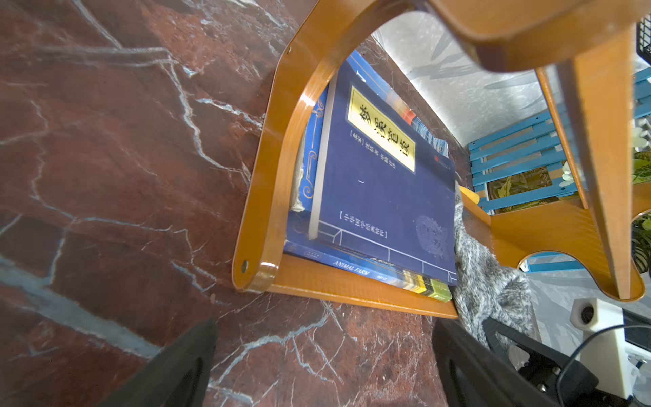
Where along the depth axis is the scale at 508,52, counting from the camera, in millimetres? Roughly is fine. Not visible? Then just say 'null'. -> null
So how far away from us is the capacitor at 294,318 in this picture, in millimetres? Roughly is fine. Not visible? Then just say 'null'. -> null
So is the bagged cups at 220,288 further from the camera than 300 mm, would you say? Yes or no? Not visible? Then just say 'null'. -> null
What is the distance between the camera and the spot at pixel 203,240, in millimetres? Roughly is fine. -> 130
